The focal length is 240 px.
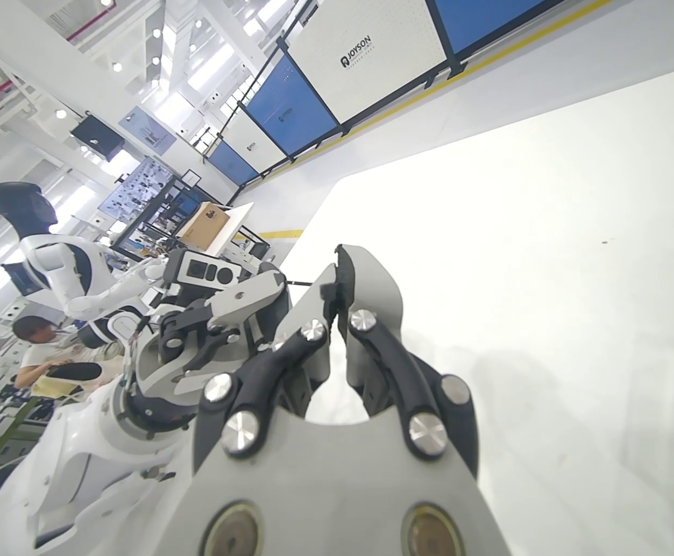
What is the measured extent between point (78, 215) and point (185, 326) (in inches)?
227.71

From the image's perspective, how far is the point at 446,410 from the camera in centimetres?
6.8

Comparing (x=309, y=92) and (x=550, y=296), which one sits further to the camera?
(x=309, y=92)

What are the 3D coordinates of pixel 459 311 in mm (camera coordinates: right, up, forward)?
(138, -37, 259)

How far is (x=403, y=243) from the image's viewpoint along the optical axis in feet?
1.22

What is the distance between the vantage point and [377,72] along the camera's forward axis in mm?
2147

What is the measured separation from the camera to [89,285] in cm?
111.3

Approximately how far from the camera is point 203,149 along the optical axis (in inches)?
180.47

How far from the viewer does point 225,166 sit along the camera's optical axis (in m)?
4.74

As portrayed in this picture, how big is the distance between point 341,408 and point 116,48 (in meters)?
5.98

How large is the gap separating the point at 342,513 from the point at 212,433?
0.04 metres

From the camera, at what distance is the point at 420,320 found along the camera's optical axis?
28.8cm

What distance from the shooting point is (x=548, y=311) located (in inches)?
7.97

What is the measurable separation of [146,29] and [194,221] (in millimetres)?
4641

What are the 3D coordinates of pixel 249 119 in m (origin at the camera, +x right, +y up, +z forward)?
(-1.279, 2.377, 3.511)

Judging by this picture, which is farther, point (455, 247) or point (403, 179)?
point (403, 179)

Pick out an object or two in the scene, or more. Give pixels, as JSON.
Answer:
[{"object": "thin black plastic zip tie", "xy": [303, 285]}]

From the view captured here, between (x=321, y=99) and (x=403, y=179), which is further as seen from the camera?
(x=321, y=99)
